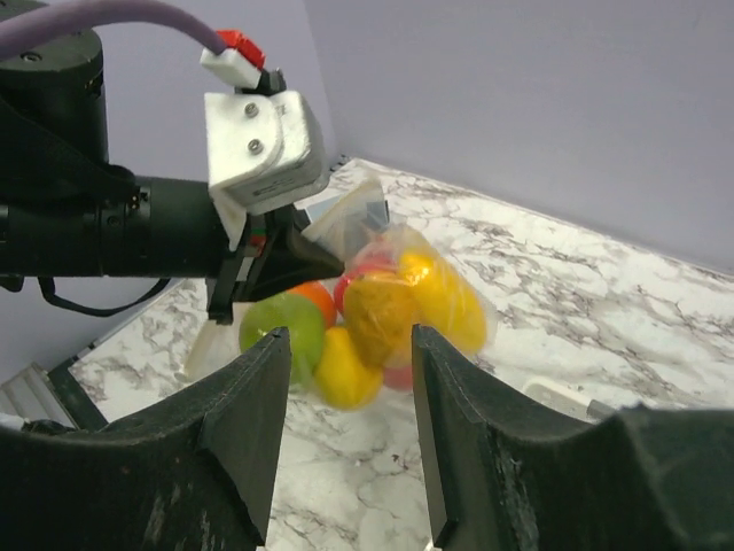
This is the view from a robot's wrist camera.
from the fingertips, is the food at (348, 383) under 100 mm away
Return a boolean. false
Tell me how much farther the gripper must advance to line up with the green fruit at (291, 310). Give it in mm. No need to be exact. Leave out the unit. 125
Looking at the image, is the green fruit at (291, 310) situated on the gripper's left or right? left
